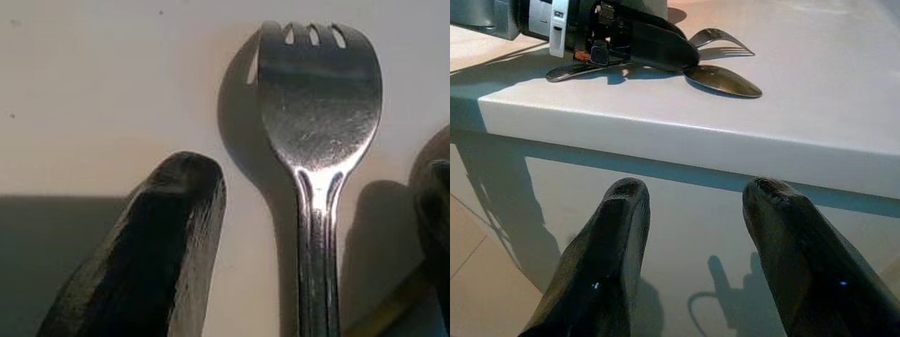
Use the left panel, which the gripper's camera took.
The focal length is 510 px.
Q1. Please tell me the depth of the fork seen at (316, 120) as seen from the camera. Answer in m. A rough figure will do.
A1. roughly 0.11 m

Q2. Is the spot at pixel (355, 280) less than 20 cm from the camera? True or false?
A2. true

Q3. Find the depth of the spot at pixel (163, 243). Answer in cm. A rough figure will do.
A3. roughly 7 cm

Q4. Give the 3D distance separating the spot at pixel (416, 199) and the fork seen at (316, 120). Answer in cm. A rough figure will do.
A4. roughly 3 cm

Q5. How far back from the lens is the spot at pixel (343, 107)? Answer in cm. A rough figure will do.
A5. roughly 11 cm

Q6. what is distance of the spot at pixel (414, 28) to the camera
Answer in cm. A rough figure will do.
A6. roughly 14 cm

